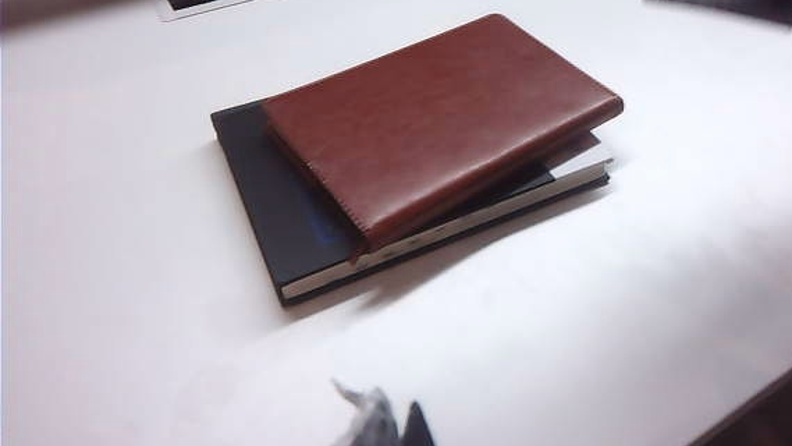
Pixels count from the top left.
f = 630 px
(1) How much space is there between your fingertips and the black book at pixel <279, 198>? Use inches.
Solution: ~13.1 inches
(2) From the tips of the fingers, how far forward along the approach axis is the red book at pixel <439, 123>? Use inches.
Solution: ~13.0 inches
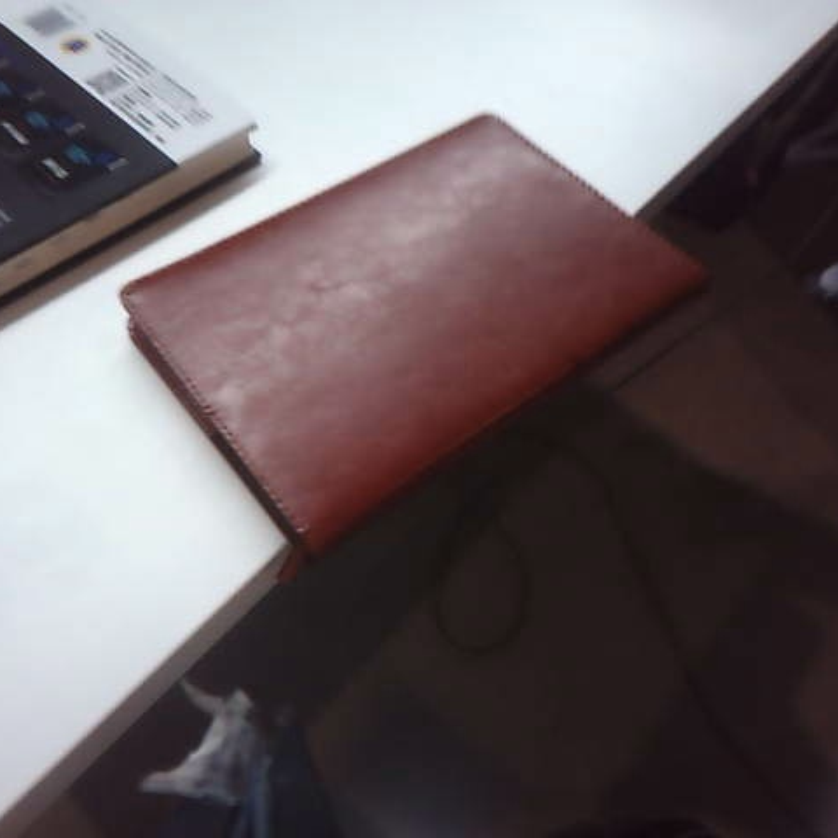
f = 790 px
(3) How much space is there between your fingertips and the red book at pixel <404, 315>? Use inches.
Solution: ~10.1 inches
